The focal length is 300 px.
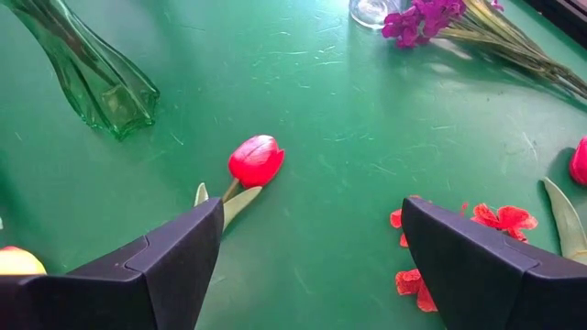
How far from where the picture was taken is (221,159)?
248 millimetres

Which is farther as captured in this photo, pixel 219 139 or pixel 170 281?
pixel 219 139

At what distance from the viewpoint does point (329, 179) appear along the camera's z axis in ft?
0.790

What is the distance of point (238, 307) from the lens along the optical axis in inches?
7.83

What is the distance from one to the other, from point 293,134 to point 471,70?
0.633 ft

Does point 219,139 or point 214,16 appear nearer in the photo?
point 219,139

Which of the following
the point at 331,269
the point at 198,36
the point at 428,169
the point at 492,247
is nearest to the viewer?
the point at 492,247

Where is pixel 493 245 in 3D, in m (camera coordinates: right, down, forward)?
(0.047, 0.019, 0.069)

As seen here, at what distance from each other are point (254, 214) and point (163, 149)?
9.8 centimetres

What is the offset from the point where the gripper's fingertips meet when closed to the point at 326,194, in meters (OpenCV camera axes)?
(0.016, 0.007, 0.126)

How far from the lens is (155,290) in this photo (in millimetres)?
62

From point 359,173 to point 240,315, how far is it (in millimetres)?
137

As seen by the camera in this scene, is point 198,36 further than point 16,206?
Yes

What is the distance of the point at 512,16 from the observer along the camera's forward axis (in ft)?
1.065

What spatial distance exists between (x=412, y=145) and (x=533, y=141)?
0.108 m

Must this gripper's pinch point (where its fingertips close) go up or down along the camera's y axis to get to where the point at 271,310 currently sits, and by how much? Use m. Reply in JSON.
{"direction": "down", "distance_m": 0.081}

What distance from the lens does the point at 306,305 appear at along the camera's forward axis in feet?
0.655

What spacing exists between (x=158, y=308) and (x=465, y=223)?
80 mm

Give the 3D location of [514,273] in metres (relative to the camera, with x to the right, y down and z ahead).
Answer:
(0.046, 0.023, 0.060)

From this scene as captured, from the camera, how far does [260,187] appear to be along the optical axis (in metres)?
0.221

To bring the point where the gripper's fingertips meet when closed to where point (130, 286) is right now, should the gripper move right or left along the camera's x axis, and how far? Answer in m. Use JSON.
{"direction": "left", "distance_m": 0.040}

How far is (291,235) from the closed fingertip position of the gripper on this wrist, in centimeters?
11.8

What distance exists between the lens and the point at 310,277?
208mm

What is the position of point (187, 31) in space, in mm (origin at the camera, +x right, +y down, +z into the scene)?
(-112, -140, 316)

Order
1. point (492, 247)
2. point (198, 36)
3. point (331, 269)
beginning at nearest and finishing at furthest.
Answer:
point (492, 247)
point (331, 269)
point (198, 36)

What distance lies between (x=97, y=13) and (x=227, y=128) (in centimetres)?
22.2

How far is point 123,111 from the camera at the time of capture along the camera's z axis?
245mm
